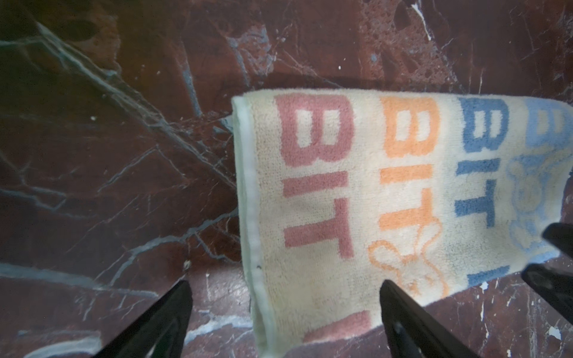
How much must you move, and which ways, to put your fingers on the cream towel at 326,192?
0.024m right / 0.029m up / 0.038m forward.
